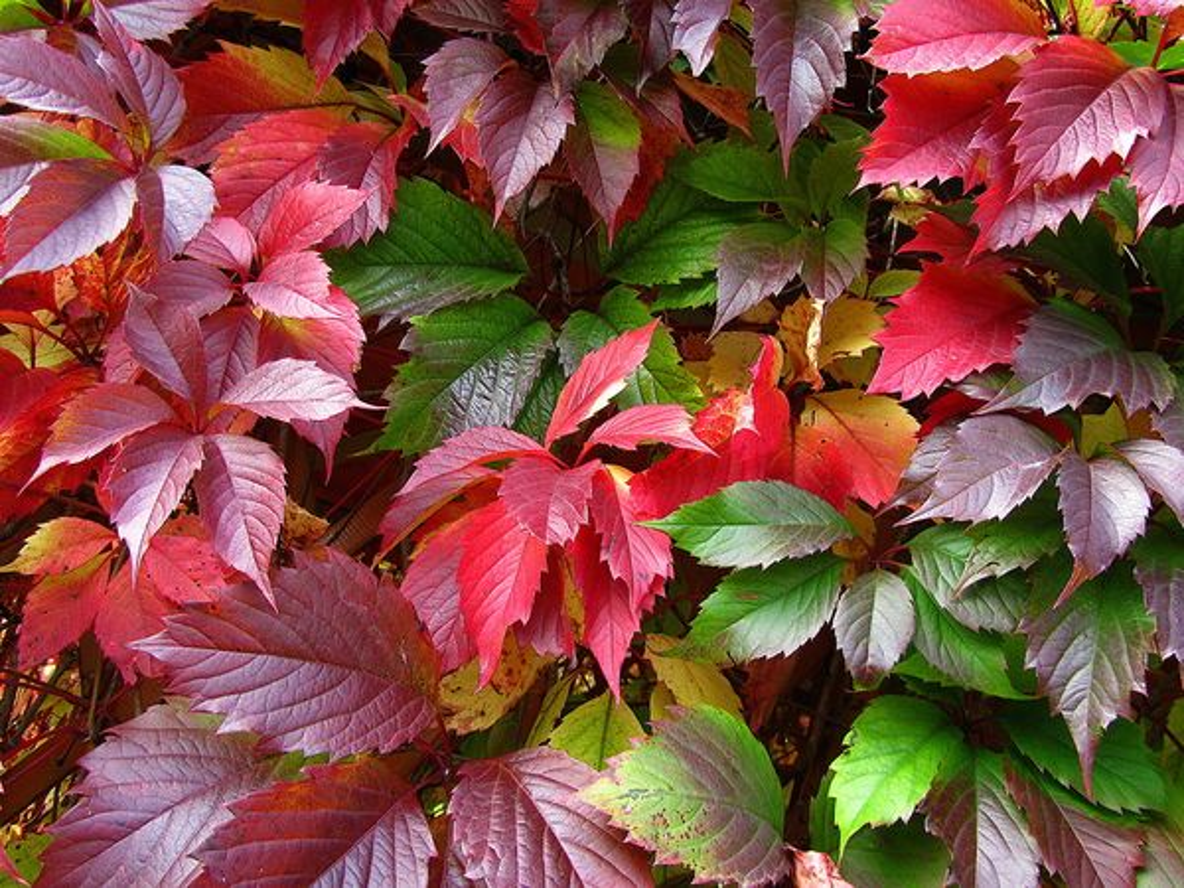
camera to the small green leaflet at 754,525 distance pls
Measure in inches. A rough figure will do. 23 in.
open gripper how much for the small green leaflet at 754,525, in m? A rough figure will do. 0.03 m.
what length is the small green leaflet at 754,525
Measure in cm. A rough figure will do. 7 cm.
